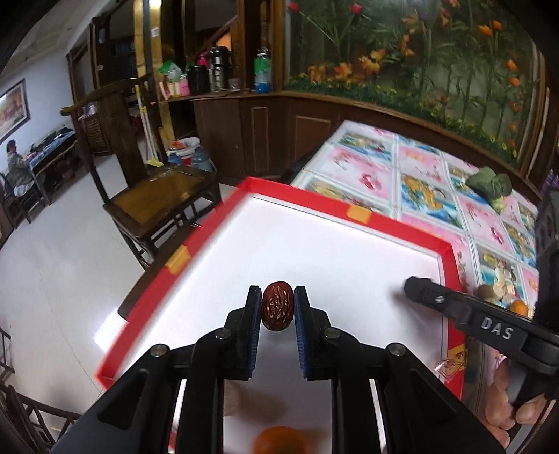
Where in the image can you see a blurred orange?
(280, 441)

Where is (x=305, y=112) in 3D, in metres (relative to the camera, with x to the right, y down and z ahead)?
(0.173, -0.755, 1.159)

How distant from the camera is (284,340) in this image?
14.8cm

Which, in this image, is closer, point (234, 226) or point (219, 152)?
point (234, 226)

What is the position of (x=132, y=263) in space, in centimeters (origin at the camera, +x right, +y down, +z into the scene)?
(-90.5, 17.1, 112.1)

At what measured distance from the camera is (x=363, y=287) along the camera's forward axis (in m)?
0.182

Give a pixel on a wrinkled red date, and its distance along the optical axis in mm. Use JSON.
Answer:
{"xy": [278, 306], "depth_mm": 106}

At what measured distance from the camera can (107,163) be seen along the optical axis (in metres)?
2.316

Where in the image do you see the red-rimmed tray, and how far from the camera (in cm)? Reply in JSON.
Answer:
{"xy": [349, 211], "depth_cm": 22.6}

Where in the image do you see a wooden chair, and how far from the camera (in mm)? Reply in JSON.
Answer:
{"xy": [157, 199], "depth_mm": 735}

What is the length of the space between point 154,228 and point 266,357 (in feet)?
2.126

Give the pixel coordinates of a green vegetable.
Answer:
(491, 185)

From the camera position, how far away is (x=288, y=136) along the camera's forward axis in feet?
4.383

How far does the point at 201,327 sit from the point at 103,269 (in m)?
1.442

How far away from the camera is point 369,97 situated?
0.986 metres

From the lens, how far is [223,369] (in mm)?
62

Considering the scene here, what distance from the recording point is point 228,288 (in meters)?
0.176

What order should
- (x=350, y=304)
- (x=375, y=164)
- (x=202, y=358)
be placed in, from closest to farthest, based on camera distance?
1. (x=202, y=358)
2. (x=350, y=304)
3. (x=375, y=164)

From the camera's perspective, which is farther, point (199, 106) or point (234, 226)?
point (199, 106)

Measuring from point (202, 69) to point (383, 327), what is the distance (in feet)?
5.490

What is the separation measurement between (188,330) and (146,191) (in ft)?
2.762

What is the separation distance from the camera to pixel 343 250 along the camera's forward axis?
0.211 m
